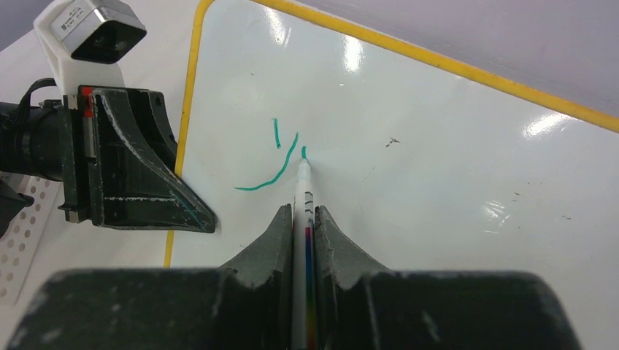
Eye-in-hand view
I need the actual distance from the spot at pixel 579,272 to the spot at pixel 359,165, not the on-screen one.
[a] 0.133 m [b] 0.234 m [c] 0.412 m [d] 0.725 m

[a]

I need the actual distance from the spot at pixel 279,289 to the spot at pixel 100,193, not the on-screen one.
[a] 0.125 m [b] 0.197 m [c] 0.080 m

[b]

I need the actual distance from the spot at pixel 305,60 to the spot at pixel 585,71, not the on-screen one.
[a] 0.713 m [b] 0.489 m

[b]

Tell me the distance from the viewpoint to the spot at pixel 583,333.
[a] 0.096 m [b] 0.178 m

[b]

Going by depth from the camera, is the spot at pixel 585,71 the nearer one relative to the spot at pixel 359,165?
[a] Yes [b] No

[b]

